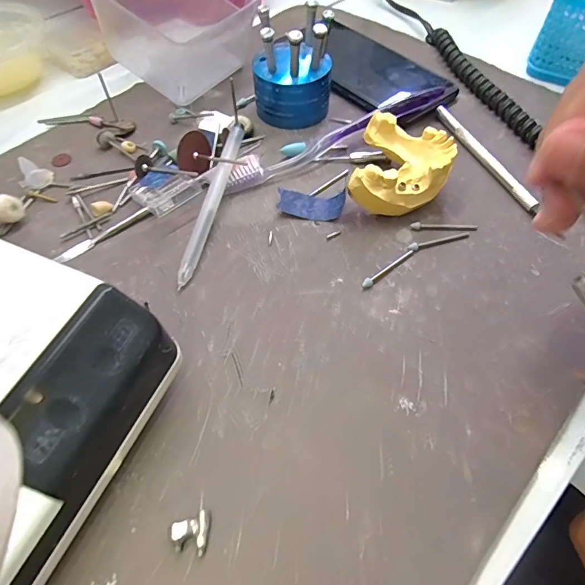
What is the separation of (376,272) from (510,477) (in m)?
0.123

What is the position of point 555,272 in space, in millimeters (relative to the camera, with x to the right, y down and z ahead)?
(156, -12, 254)

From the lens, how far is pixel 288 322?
235 millimetres

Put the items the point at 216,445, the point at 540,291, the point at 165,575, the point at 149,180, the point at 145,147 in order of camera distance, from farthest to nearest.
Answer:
the point at 145,147
the point at 149,180
the point at 540,291
the point at 216,445
the point at 165,575

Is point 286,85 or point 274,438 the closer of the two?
point 274,438

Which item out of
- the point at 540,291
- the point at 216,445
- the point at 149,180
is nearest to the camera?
the point at 216,445

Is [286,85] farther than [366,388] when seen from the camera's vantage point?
Yes

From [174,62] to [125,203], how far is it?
0.381ft

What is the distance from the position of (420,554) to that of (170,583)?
101mm

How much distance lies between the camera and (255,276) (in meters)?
0.253

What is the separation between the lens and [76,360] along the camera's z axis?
15.5 centimetres

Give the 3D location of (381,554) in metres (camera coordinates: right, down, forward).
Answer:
(0.037, 0.107, 0.175)

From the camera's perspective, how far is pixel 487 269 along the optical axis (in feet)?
0.833

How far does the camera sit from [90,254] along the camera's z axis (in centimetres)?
26.4

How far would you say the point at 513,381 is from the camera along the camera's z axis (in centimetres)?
21.4

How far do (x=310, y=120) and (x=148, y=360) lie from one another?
0.771 ft

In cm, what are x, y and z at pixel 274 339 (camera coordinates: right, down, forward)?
(-0.9, 2.5, 22.9)

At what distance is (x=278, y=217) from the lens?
27.9cm

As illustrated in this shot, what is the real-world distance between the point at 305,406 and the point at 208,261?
4.20 inches

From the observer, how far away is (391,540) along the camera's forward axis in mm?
178

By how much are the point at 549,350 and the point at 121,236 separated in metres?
0.258

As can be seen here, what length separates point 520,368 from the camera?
8.60 inches

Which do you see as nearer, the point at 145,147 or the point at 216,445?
the point at 216,445
